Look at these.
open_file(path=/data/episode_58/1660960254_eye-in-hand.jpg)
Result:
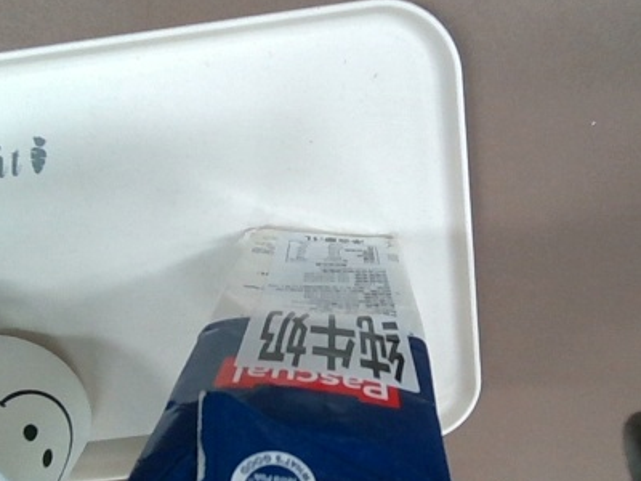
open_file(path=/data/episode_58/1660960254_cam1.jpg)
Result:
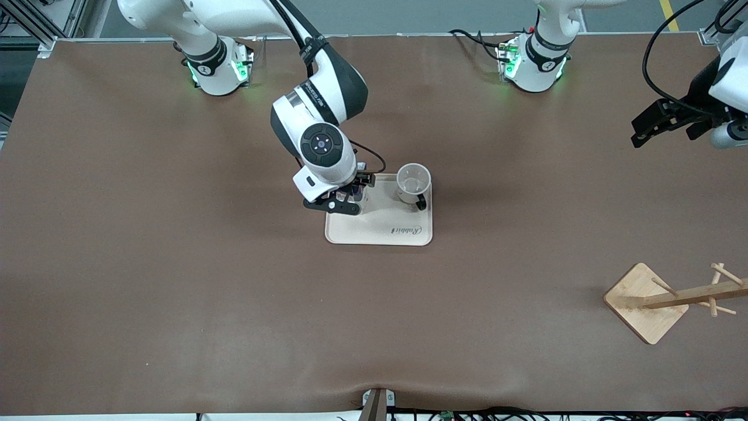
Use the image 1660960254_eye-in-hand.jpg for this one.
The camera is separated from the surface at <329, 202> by 290 millimeters.
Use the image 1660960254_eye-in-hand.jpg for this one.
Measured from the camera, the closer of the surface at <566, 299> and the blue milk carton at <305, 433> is the blue milk carton at <305, 433>.
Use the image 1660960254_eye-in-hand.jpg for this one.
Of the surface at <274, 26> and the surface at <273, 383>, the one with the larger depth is the surface at <274, 26>.
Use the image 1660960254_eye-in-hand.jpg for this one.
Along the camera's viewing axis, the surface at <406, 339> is 181 millimeters out.
